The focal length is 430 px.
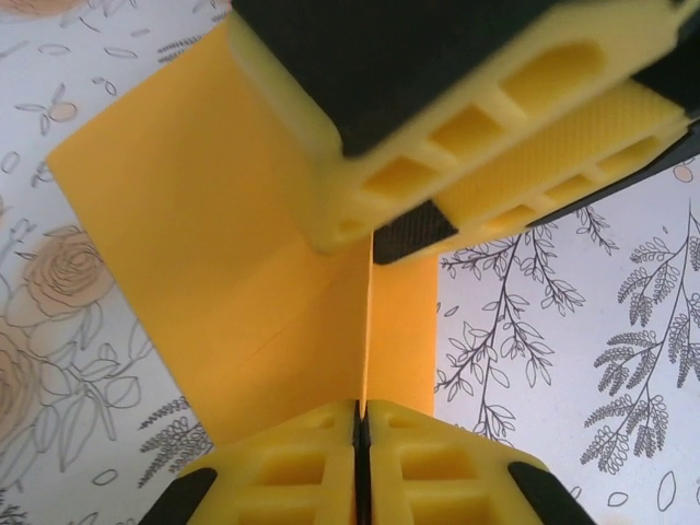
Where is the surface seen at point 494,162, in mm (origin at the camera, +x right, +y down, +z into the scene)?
(28, -20, 84)

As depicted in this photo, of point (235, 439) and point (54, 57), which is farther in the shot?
point (54, 57)

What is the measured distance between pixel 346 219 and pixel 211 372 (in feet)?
0.245

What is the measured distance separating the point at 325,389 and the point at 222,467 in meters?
0.054

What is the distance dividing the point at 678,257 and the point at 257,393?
15.1 cm

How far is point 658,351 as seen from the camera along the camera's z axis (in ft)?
0.440

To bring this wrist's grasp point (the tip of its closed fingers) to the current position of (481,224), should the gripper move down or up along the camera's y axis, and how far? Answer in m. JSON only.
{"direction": "up", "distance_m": 0.042}

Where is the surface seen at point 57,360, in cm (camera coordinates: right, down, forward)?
(-8.2, 2.7, 11.6)

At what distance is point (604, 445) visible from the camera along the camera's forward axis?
120mm

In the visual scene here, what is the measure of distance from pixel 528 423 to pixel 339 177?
0.102m

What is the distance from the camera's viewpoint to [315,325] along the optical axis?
122mm

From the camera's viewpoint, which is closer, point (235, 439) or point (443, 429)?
point (443, 429)

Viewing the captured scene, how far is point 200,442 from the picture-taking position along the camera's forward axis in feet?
0.364

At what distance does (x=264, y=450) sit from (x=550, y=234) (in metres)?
0.123

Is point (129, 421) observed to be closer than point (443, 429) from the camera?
No

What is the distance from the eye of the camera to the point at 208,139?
14.0cm

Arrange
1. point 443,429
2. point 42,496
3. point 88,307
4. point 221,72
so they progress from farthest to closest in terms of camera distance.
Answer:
point 221,72 → point 88,307 → point 42,496 → point 443,429

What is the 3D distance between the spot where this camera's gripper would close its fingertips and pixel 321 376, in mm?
26

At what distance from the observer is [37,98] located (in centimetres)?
15.5

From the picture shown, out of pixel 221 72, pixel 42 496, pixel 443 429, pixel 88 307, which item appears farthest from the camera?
pixel 221 72

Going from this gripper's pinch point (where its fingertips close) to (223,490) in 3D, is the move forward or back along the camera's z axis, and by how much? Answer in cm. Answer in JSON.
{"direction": "back", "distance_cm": 3.6}

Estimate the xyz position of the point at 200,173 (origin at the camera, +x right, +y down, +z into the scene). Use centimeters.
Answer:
(-4.9, -2.9, 13.7)

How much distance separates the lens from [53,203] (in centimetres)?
13.7

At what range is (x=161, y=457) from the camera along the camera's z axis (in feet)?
0.356

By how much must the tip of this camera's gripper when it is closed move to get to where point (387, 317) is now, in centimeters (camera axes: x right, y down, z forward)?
(0.9, -1.8, 3.6)

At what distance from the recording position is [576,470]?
11.6 centimetres
